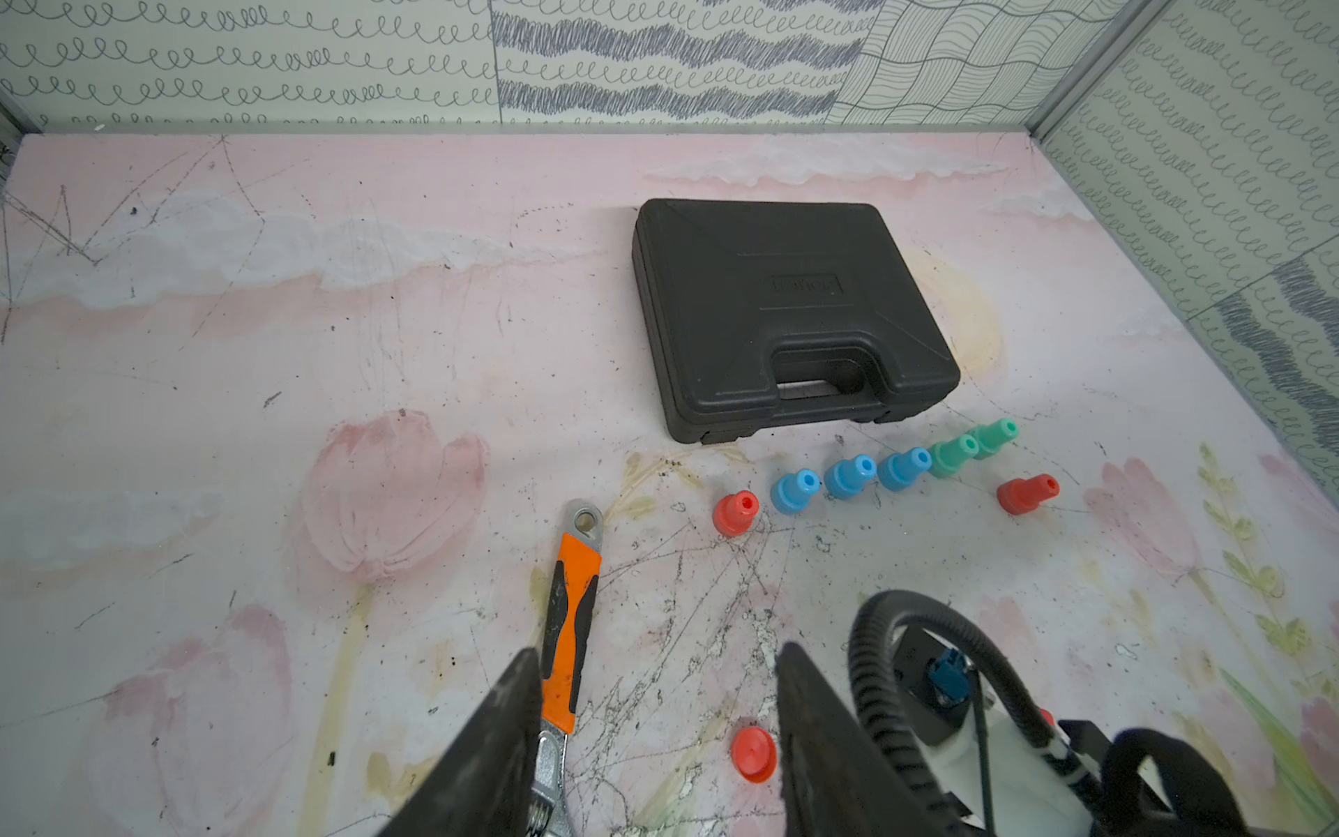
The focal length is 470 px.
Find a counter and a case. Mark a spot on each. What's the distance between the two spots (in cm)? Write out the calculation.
Counter: at (363, 328), depth ≈ 35.2 cm
Case: at (790, 312), depth ≈ 35.5 cm
Gap across the image ≈ 32.1 cm
Depth gap = 35.5 - 35.2 = 0.3 cm
Total distance = √(gap across the image² + depth gap²) = √(32.1² + 0.3²) = 32.1 cm
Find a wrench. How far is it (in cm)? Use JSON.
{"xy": [574, 621], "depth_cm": 28.2}
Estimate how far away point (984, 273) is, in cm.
53.0
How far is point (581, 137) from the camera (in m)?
0.49
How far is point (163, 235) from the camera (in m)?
0.35
